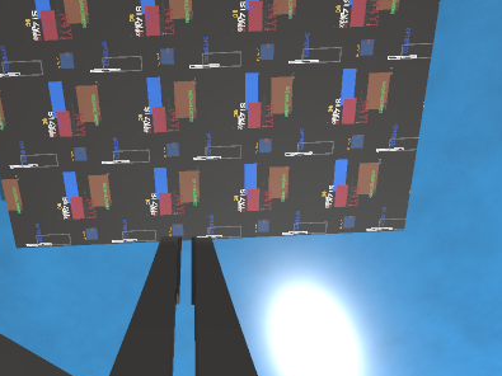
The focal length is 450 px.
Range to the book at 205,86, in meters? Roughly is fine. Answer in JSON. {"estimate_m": 0.23}
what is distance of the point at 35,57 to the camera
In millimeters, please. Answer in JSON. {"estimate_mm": 214}
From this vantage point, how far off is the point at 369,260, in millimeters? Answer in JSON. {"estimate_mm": 322}
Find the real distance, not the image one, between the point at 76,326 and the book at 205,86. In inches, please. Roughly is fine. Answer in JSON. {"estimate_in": 8}
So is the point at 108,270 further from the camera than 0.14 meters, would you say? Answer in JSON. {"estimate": true}
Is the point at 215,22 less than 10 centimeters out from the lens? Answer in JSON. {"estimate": false}
